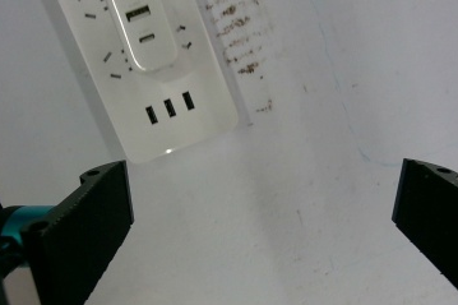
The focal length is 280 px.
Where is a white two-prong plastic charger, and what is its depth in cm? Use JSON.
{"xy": [143, 37], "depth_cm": 18.7}
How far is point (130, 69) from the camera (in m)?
0.19
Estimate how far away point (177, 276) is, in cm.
24.5
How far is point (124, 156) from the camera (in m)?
0.23
